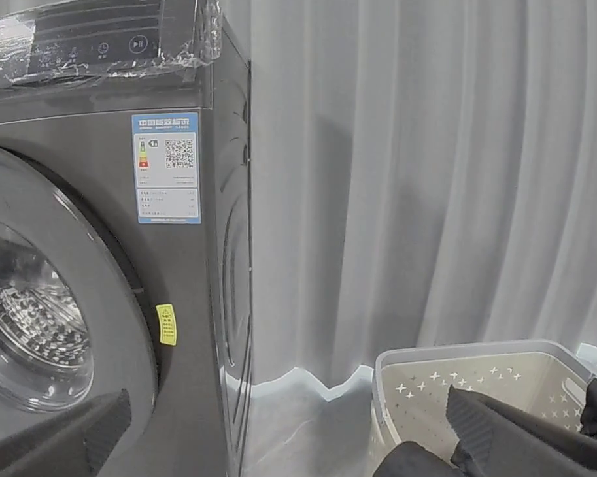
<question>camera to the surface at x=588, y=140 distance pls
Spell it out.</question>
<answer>seventy centimetres</answer>
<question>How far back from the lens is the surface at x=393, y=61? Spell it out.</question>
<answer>seventy-one centimetres</answer>
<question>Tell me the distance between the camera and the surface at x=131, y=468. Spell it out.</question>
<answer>forty-six centimetres</answer>
